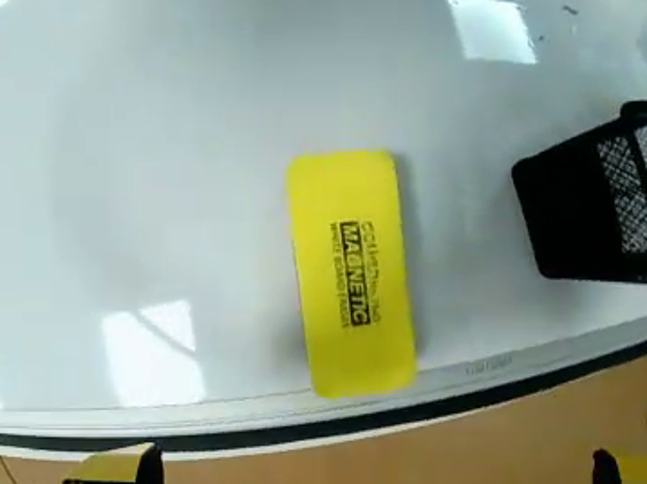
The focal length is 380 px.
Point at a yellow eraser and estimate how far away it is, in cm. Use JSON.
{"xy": [342, 192], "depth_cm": 16.5}
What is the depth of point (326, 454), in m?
1.007
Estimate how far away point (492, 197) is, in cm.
20.4
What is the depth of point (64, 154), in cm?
15.7
